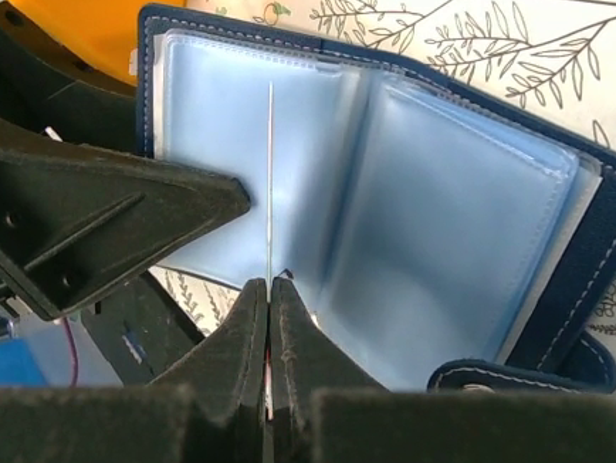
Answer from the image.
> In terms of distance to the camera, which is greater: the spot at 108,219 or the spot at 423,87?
spot at 108,219
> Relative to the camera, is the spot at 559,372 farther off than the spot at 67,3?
no
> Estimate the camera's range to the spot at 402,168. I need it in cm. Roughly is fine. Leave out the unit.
16
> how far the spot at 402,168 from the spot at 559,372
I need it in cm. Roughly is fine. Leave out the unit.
7
